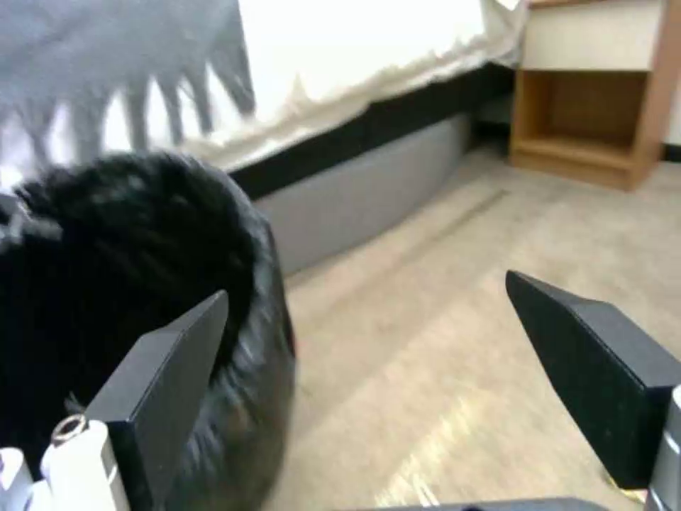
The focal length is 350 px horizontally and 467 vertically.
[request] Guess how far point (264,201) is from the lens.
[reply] 33 inches
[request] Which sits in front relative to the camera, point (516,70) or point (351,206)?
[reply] Point (351,206)
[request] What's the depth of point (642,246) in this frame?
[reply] 34 inches
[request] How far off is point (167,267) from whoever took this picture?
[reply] 15 inches
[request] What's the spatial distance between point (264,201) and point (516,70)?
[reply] 41 inches
